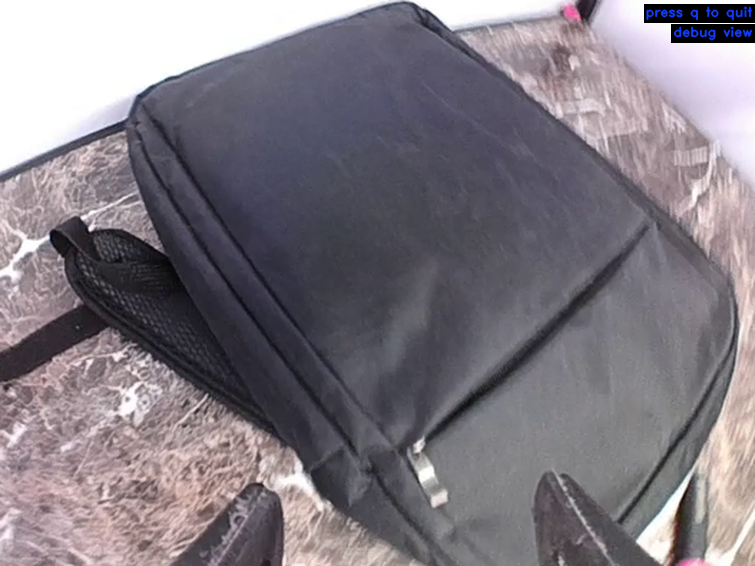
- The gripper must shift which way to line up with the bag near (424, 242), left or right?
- Right
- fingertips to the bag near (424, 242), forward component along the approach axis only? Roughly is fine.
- 18 centimeters
